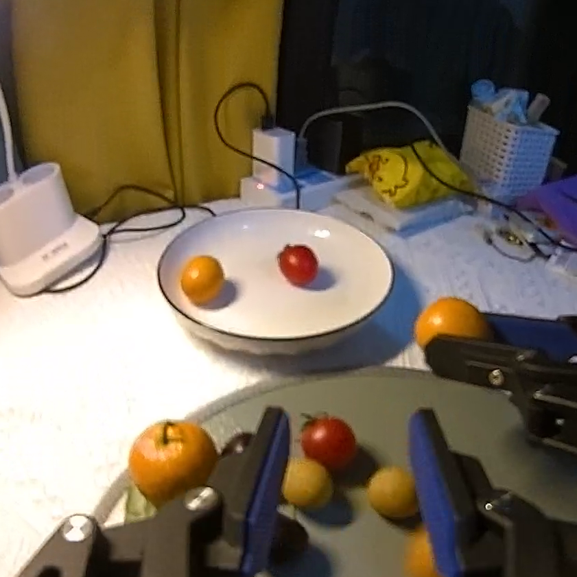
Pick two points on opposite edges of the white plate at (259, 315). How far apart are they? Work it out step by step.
Real span ≈ 17.0 cm
Edges: (159, 281), (393, 281)
Span in pixels = 393 − 159 = 234 px
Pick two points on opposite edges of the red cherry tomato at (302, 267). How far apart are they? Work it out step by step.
Real span ≈ 3.3 cm
Edges: (284, 247), (313, 280)
Span in pixels = √((313 − 284)² + (280 − 247)²) = 44 px
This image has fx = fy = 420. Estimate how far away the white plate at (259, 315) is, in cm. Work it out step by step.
Distance = focal length × real span ÷ span in pixels = 420 × 17.0 ÷ 234 = 30.5 cm
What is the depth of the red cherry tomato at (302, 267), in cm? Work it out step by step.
Distance = focal length × real span ÷ span in pixels = 420 × 3.3 ÷ 44 = 31.5 cm
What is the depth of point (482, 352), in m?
0.160
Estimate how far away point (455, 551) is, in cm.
6.8
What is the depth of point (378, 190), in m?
0.434
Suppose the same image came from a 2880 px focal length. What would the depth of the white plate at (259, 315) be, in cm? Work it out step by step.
Distance = focal length × real span ÷ span in pixels = 2880 × 17.0 ÷ 234 = 209.2 cm
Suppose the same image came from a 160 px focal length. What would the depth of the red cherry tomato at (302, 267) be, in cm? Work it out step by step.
Distance = focal length × real span ÷ span in pixels = 160 × 3.3 ÷ 44 = 12.0 cm
